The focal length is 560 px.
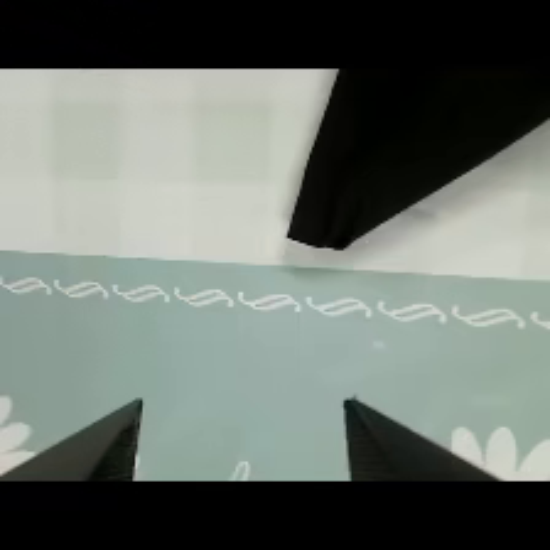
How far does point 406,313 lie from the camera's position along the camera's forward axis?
280 millimetres

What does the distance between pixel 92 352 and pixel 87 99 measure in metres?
0.136

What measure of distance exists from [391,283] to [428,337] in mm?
33

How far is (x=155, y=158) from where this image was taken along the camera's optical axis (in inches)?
11.36

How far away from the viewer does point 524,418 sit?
0.277 metres

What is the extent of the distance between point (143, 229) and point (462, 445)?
199 mm

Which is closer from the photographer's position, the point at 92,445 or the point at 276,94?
the point at 92,445

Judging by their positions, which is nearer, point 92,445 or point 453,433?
point 92,445

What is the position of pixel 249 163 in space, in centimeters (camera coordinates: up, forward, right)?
(7.1, 28.0, 0.5)

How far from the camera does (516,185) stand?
10.14 inches

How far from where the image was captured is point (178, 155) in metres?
0.286

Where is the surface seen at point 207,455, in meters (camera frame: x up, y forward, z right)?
(-0.085, 0.319, -0.018)

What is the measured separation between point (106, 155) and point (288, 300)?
121 mm

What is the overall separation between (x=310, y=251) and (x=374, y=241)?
0.103ft

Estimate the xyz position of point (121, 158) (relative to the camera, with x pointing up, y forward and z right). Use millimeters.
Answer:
(77, 292, -61)

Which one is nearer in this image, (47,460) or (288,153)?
(47,460)

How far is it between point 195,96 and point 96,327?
13.5 centimetres

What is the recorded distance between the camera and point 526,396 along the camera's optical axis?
0.902 ft

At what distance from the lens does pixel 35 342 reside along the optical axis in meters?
0.326

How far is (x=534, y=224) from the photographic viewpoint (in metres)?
0.260

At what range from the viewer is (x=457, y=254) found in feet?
0.883
